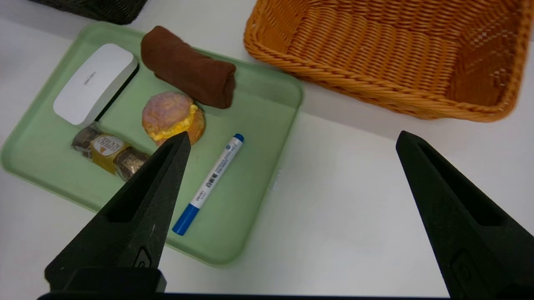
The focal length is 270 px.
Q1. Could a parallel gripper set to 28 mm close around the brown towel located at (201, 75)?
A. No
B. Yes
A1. A.

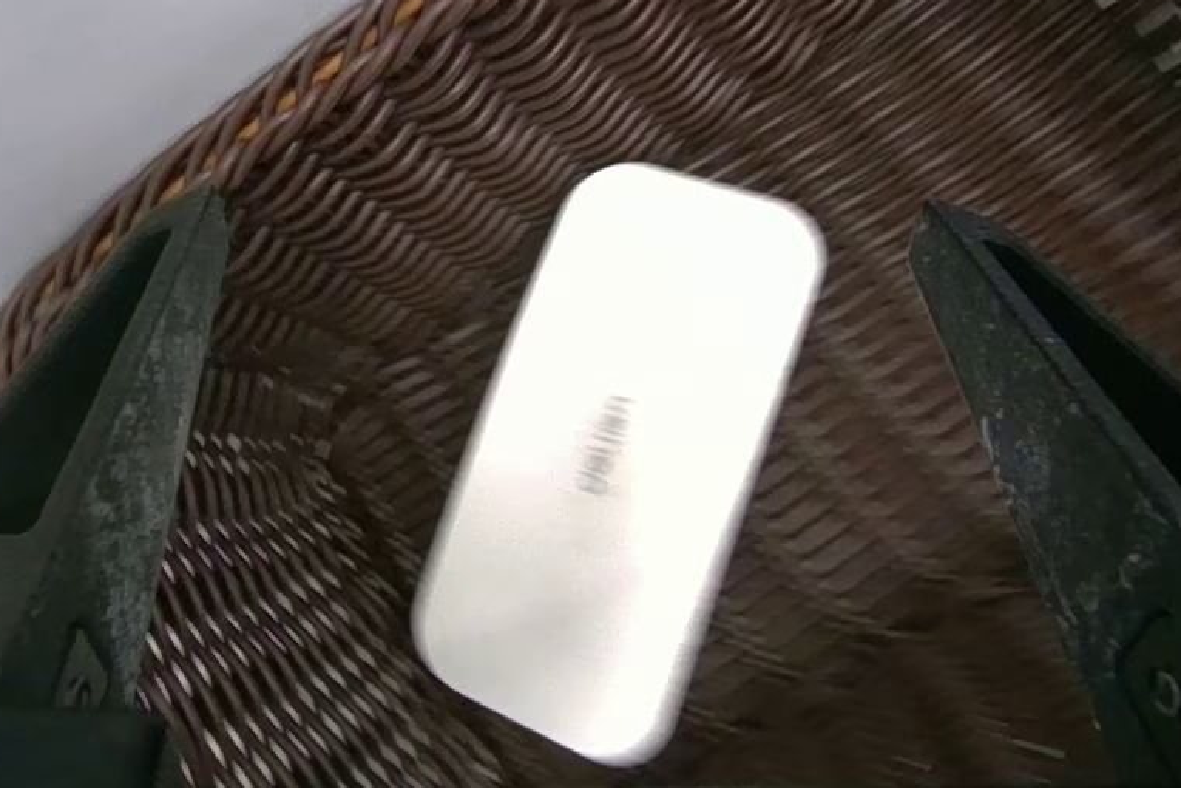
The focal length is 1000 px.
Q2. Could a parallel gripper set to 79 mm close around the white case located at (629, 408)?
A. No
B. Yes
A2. B.

